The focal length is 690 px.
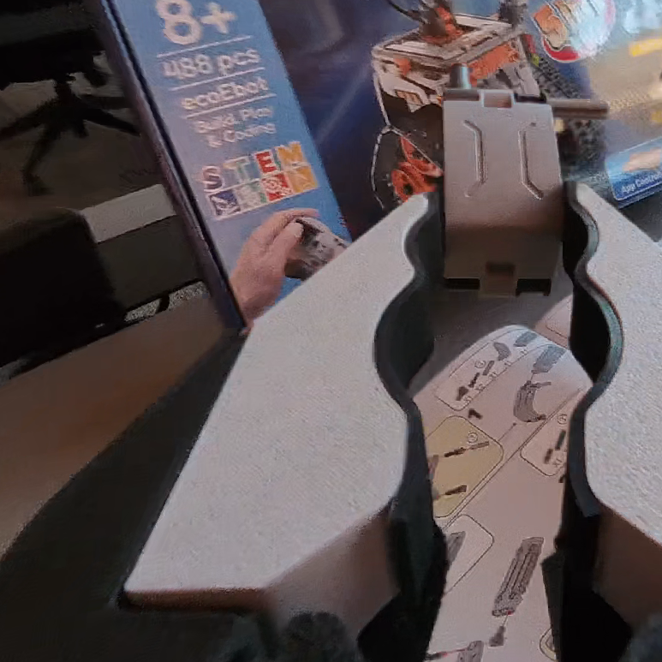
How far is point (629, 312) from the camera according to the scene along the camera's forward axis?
90 millimetres

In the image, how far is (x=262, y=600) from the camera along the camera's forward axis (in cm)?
7.0

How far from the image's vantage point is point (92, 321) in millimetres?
450

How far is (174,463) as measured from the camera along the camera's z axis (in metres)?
0.09

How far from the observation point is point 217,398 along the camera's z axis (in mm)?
92

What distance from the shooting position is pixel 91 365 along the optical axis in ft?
1.34

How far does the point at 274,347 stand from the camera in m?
0.10

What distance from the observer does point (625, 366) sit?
0.272 feet

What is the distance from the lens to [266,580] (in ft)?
0.23
